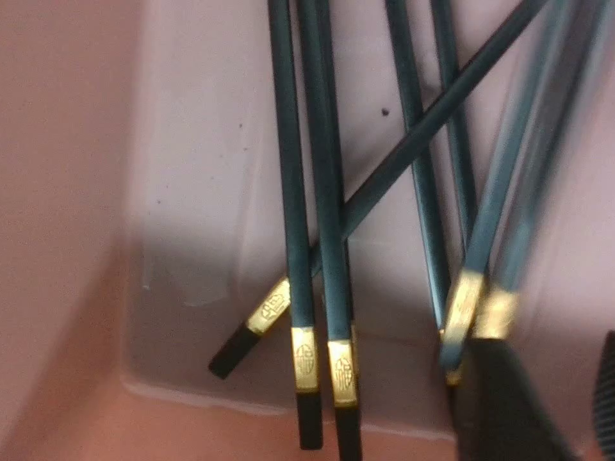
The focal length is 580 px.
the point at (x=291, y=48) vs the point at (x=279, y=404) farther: The point at (x=279, y=404)
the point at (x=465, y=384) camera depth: 0.11 meters
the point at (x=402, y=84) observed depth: 0.17 meters
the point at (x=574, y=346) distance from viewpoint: 0.19 meters
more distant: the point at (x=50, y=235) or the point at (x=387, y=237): The point at (x=387, y=237)
